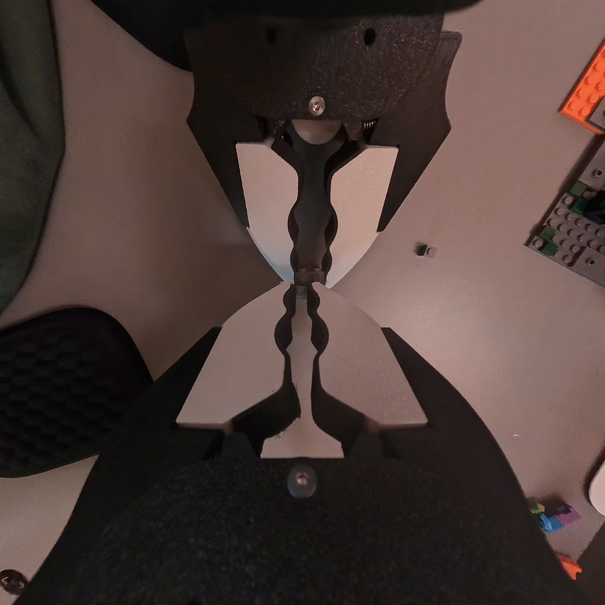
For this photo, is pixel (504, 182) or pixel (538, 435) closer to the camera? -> pixel (504, 182)
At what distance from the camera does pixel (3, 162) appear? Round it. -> 6 inches
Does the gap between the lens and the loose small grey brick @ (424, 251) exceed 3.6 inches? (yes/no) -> yes
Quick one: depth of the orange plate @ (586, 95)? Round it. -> 6 inches
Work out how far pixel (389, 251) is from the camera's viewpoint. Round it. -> 8 inches
